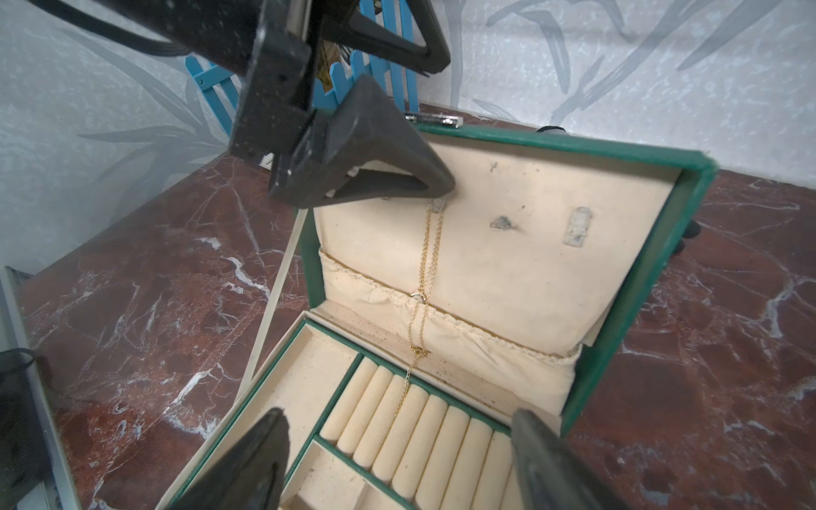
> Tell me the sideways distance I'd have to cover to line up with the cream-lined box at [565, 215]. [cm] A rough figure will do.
Right by 8cm
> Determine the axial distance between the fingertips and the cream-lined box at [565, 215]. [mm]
76mm
